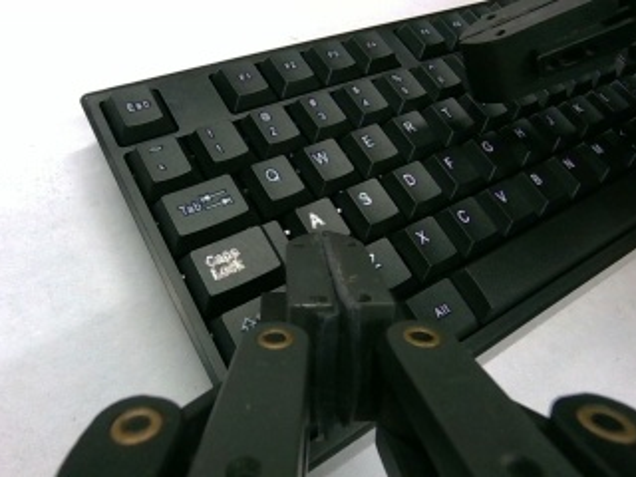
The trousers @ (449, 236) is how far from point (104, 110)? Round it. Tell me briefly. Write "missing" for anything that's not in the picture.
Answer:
missing
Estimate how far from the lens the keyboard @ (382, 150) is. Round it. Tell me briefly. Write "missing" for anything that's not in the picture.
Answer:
The distance from the camera to the keyboard @ (382, 150) is 15 cm.
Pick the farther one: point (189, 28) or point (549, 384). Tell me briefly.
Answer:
From the camera's viewpoint, the farther of point (189, 28) and point (549, 384) is point (189, 28).
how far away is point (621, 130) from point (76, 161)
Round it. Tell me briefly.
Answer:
The real-world distance between point (76, 161) and point (621, 130) is approximately 21 cm.
